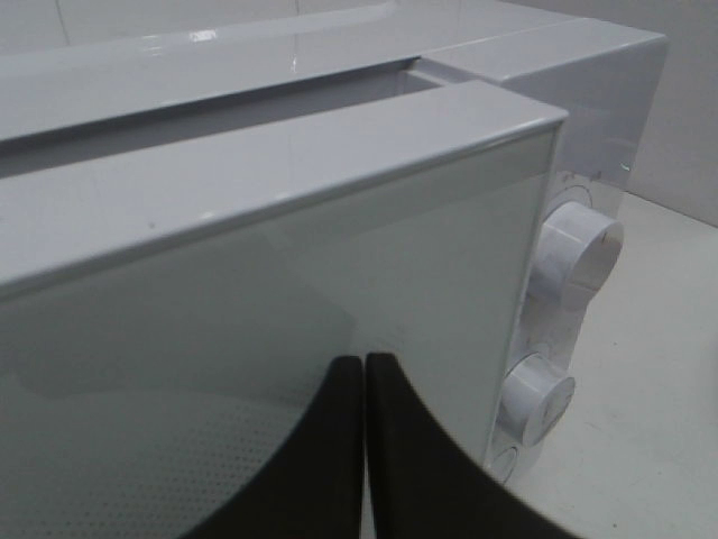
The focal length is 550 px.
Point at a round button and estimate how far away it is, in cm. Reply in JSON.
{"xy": [536, 392], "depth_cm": 22.6}
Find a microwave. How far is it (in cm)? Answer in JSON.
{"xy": [310, 236], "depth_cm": 9.9}
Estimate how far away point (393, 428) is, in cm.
8.7
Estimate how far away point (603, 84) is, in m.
0.188
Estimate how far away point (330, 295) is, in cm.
10.9
